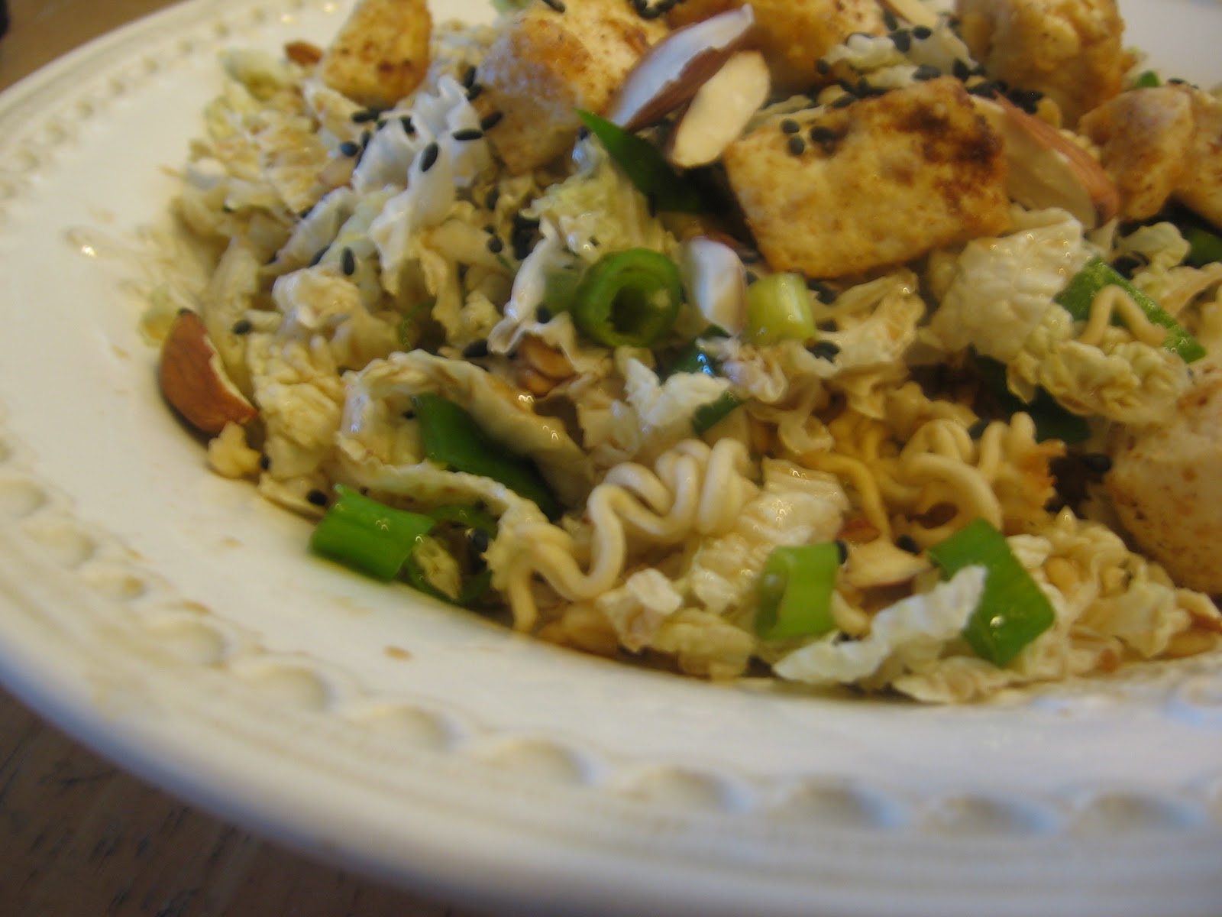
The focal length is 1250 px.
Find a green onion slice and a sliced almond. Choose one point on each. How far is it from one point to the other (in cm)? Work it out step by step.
Green onion slice: pixel (1000, 596), depth ≈ 11.6 cm
Sliced almond: pixel (1050, 166), depth ≈ 13.9 cm
Difference in the image plane ≈ 4.7 cm
Depth difference = 13.9 - 11.6 = 2.3 cm
Distance = √(difference in the image plane² + depth difference²) = √(4.7² + 2.3²) = 5.2 cm
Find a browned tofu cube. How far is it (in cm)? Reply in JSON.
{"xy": [871, 180], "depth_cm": 13.2}
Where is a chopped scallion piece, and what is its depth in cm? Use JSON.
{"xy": [1146, 303], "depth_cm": 13.7}
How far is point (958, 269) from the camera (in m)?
0.14
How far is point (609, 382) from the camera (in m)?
0.14
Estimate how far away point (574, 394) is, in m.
0.14
